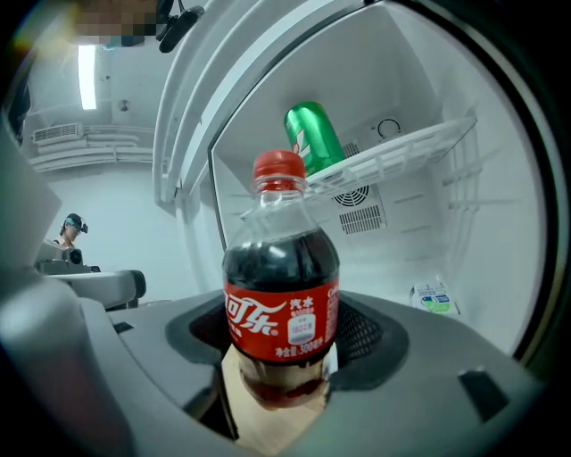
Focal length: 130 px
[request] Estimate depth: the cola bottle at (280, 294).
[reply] 4.6 centimetres
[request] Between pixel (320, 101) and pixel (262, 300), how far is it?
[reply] 27.2 centimetres
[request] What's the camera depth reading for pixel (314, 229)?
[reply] 6.3 centimetres
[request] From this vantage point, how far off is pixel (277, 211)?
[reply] 6.2 centimetres
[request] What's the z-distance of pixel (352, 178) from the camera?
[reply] 17.3 centimetres
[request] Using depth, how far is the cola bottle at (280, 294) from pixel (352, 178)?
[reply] 18.3 centimetres
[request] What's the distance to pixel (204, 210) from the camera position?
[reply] 143.3 centimetres
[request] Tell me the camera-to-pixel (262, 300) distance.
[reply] 4.6 centimetres
